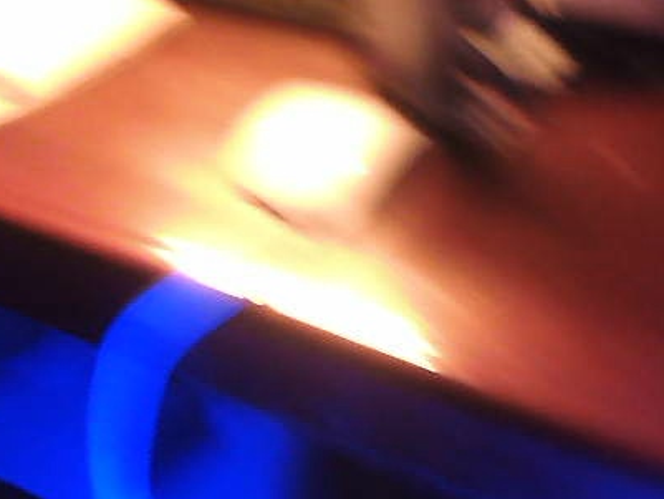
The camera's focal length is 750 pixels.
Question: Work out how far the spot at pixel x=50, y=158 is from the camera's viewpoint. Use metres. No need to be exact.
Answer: The spot at pixel x=50, y=158 sits about 0.41 m away.

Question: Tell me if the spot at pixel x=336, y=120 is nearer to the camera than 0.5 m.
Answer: yes

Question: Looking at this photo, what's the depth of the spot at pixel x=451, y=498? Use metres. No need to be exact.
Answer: The camera is 0.30 m from the spot at pixel x=451, y=498.

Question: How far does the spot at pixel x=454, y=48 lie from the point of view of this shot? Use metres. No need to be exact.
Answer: 0.46 m from the camera.

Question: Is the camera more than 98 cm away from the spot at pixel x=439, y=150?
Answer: no

